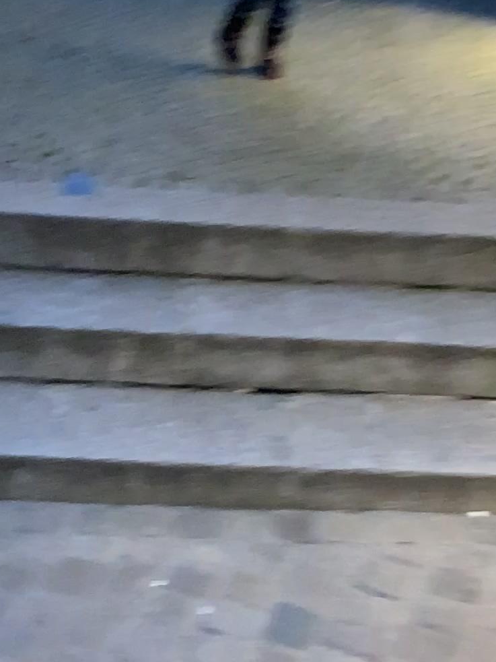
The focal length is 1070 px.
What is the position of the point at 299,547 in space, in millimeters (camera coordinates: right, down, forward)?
(96, 412, 2050)

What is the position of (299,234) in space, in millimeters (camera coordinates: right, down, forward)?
(120, -230, 2585)

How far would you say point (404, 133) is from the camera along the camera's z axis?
131 inches

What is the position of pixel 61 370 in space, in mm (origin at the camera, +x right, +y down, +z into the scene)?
(-403, 86, 2302)

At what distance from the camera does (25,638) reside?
176cm

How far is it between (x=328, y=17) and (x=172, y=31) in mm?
781

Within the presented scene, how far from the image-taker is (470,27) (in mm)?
4725

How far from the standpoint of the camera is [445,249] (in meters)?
2.64

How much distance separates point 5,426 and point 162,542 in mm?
401

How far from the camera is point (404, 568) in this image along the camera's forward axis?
202 centimetres

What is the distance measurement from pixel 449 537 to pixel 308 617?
0.39 metres

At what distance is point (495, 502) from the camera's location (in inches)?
88.1

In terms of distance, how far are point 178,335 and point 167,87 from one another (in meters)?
1.49

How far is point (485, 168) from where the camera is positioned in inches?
121

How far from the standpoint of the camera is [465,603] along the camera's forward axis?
6.38 ft

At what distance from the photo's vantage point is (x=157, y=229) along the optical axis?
2546mm

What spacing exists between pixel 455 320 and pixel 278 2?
1847 millimetres
